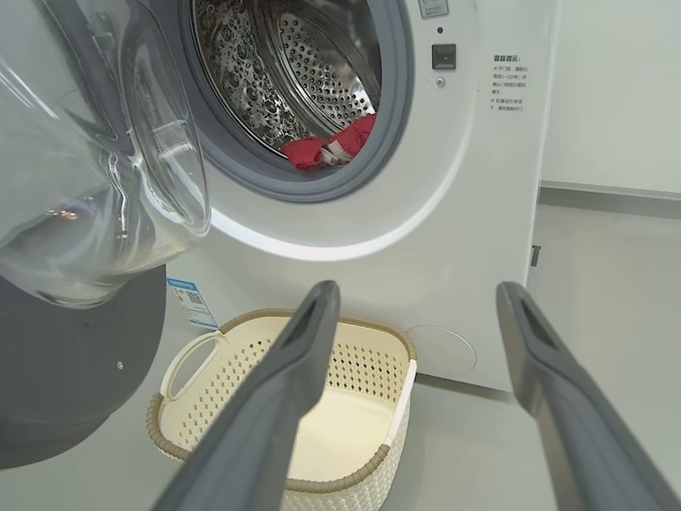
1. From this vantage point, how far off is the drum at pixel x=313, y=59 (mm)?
~781 mm.
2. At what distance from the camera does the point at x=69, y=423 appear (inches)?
~9.6 in.
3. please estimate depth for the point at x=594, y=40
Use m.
~0.753 m.
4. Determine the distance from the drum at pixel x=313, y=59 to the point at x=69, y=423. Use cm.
~71.4 cm.
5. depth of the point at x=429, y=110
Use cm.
~38.4 cm.
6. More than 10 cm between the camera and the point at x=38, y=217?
Yes.
